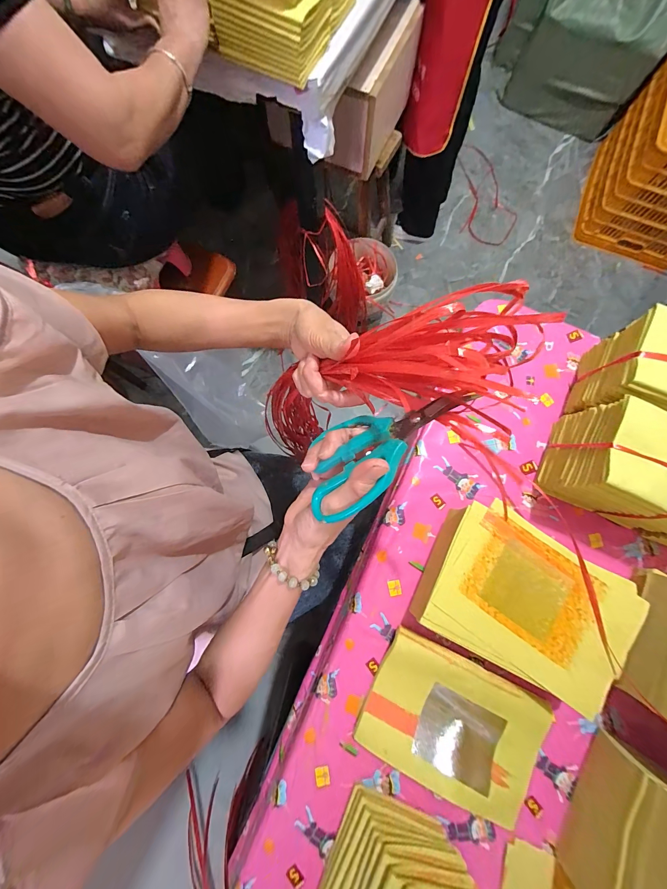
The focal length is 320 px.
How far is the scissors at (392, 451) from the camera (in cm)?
24.3
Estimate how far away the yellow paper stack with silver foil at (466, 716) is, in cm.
42.6
